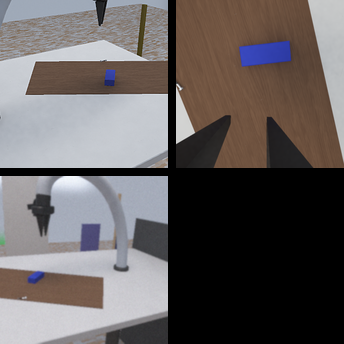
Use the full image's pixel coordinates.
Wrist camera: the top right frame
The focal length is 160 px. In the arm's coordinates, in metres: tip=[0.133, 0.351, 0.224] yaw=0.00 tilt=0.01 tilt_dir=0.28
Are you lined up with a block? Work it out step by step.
Block: pixel (265, 53)
Going straight down, the gripper lands at: (257, 77)
Gap right in the picture ≈ 0.013 m
Gap up in the picture ≈ 0.050 m
Picture right, in the arm's axes = (cos(yaw), sin(yaw)) = (cos(0.00), sin(0.00)) = (1.000, 0.000)
Picture up, in the arm's axes = (-sin(yaw), cos(yaw)) = (0.000, 1.000)
Move = gap right × picture right + gap up × picture up = 0.013 × (1.000, 0.000) + 0.050 × (0.000, 1.000) = (0.013, 0.050) m
Goal = tip + move = (0.133, 0.351) + (0.013, 0.050) = (0.146, 0.401) m
Distance to move = √(0.013² + 0.050²) = 0.052 m
Lined up (within 0.02 m)? 0.052 ≥ 0.02, so no
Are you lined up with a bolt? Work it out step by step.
Bolt: pixel (177, 84)
Going straight down, the gripper lands at: (257, 77)
Gap right in the picture ≈ -0.169 m
Gap up in the picture ≈ -0.021 m
Picture right, in the arm's axes = (cos(yaw), sin(yaw)) = (cos(0.00), sin(0.00)) = (1.000, 0.000)
Picture up, in the arm's axes = (-sin(yaw), cos(yaw)) = (0.000, 1.000)
Move = gap right × picture right + gap up × picture up = -0.169 × (1.000, 0.000) + (-0.021) × (0.000, 1.000) = (-0.169, -0.021) m
Goal = tip + move = (0.133, 0.351) + (-0.169, -0.021) = (-0.036, 0.330) m
Distance to move = √((-0.169)² + (-0.021)²) = 0.170 m
Lined up (within 0.02 m)? 0.170 ≥ 0.02, so no
